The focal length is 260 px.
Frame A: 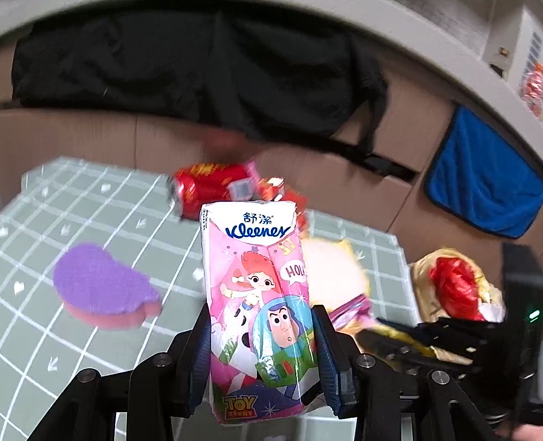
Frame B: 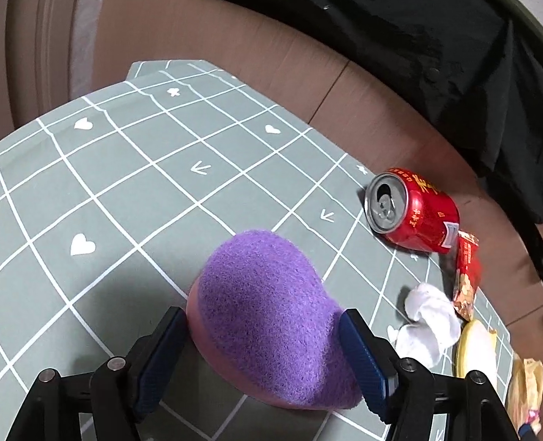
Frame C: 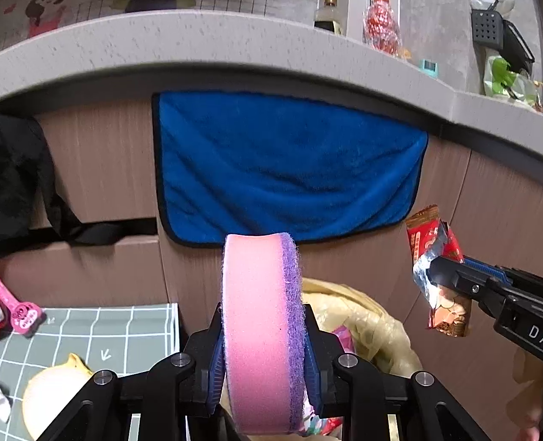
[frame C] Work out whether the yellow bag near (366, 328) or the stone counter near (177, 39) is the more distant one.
The yellow bag
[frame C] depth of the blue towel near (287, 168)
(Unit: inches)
10.8 inches
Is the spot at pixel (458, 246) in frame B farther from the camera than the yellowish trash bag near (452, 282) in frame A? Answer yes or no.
No
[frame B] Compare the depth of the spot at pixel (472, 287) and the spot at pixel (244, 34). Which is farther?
The spot at pixel (244, 34)
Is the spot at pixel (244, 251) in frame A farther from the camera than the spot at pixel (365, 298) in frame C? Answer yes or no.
No
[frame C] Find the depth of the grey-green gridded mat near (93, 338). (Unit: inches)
9.0 inches
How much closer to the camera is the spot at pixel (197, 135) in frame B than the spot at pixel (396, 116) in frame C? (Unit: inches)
4.3 inches
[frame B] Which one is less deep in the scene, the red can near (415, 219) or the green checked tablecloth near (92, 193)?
The green checked tablecloth
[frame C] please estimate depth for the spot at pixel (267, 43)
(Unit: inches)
7.9 inches
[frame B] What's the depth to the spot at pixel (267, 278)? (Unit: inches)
4.1 inches
